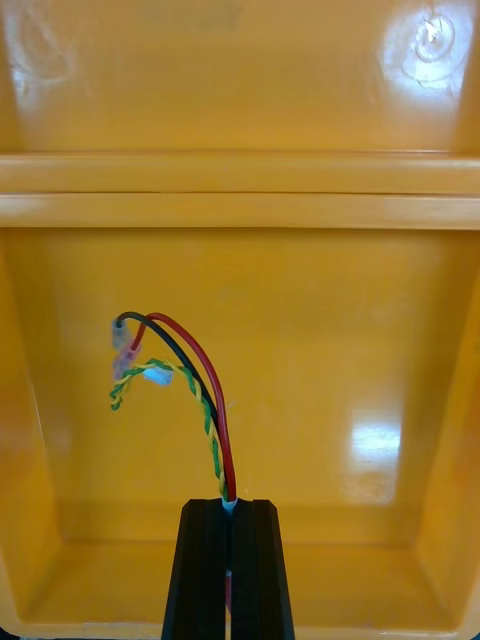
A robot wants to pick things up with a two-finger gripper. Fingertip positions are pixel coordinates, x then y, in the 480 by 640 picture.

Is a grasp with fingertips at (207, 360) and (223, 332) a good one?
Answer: No

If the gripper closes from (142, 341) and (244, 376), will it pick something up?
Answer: Yes

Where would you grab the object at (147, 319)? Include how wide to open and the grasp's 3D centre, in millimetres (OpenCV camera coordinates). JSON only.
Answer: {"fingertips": [[169, 357], [189, 320]], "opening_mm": 31, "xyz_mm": [-35, 13, 265]}

